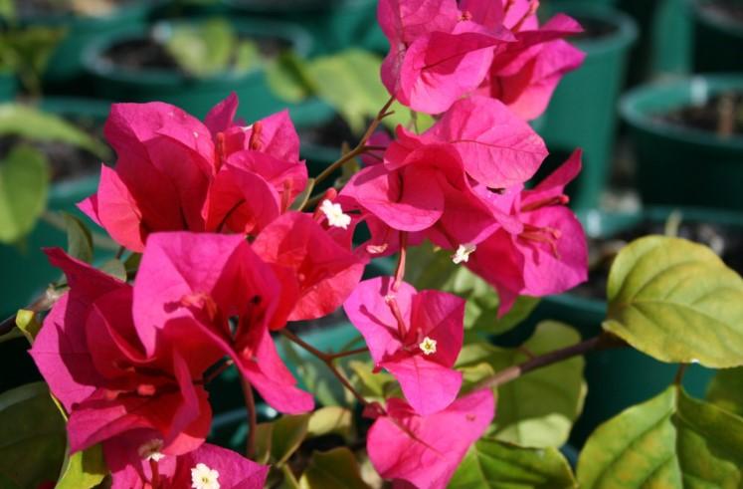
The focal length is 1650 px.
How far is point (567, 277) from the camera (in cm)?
51.8
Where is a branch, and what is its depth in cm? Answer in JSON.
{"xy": [552, 359], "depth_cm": 52.9}
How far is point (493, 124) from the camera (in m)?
0.493
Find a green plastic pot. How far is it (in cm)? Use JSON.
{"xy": [187, 85], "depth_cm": 98.9}
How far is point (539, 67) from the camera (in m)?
0.531
